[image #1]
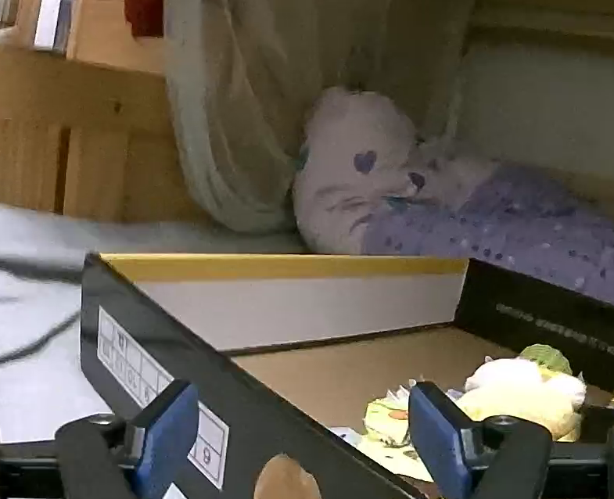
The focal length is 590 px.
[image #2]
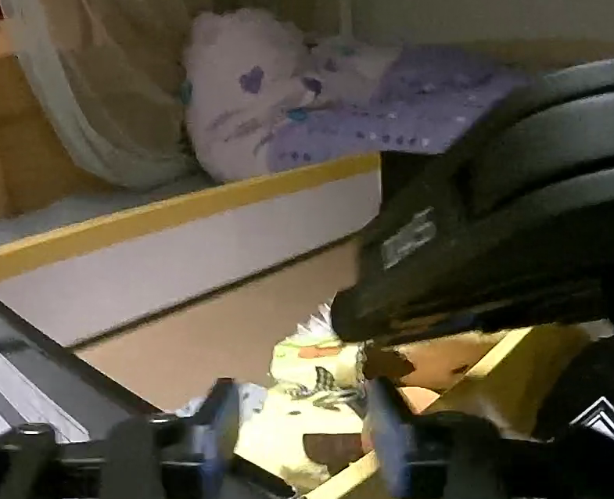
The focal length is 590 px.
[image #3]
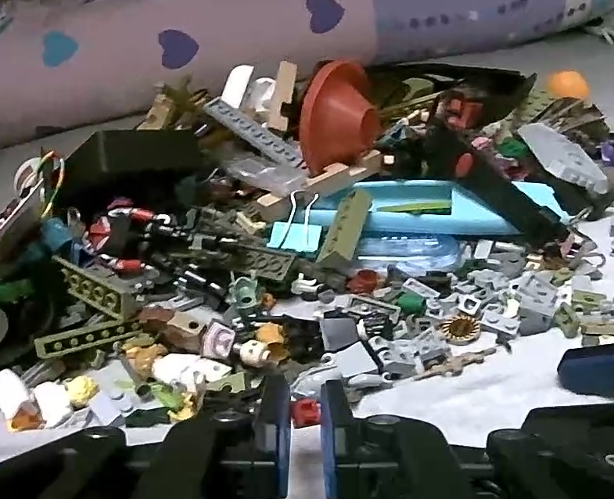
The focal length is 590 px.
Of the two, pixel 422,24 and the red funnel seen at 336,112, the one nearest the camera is the red funnel seen at 336,112.
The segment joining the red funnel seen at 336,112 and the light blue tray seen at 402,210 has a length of seven centimetres.
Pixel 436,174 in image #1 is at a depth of one hundred twenty-three centimetres.
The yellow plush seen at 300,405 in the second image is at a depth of twenty-seven centimetres.
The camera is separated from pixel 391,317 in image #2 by twelve centimetres.
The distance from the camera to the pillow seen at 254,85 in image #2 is ninety-one centimetres.
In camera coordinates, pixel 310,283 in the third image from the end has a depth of fifty-nine centimetres.
